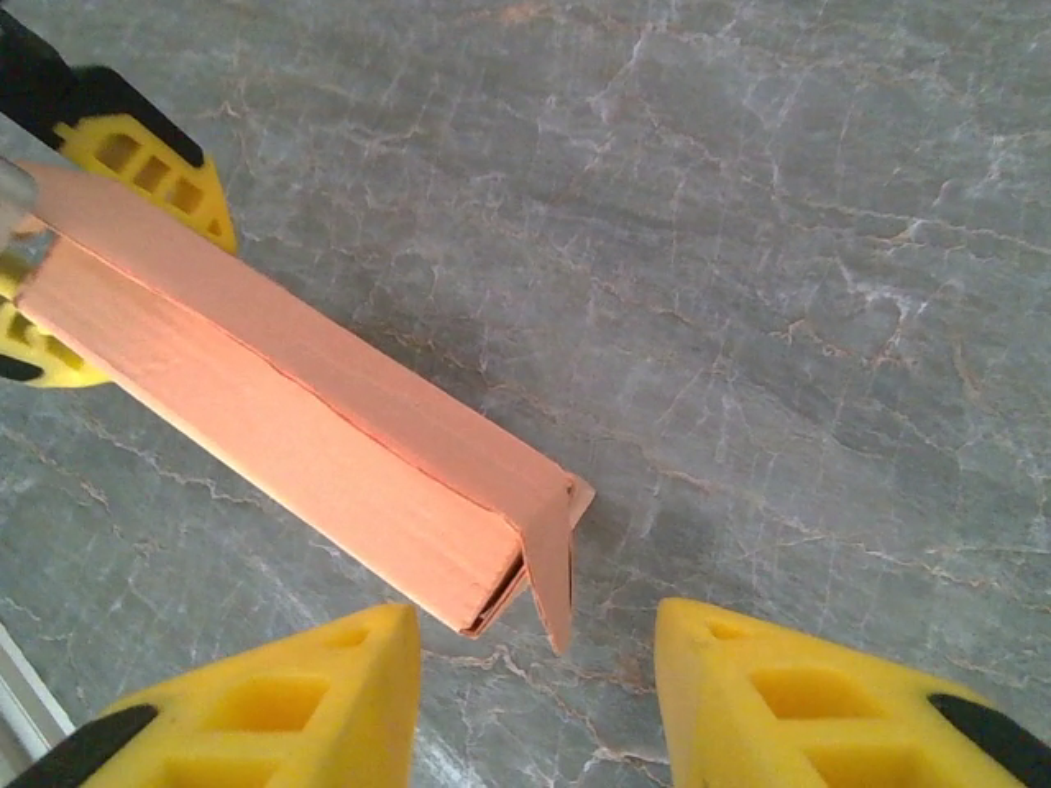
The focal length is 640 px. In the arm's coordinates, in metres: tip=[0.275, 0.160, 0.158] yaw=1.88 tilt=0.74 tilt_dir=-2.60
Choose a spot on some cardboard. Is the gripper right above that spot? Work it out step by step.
Cardboard: pixel (181, 291)
Going straight down, the gripper lands at: (617, 589)
Offset right in the image ≈ -0.085 m
Offset up in the image ≈ 0.069 m
Image right, in the arm's axes = (cos(yaw), sin(yaw)) = (cos(1.88), sin(1.88)) = (-0.304, 0.953)
Image up, in the arm's axes = (-sin(yaw), cos(yaw)) = (-0.953, -0.304)
Move = offset right · image right + offset up · image up = -0.085 · (-0.304, 0.953) + 0.069 · (-0.953, -0.304) = (-0.040, -0.102) m
New position = tip + move = (0.275, 0.160) + (-0.040, -0.102) = (0.235, 0.058) m
Length of the move = √((-0.040)² + (-0.102)²) = 0.110 m
Lined up (within 0.02 m)? 0.110 ≥ 0.02, so no
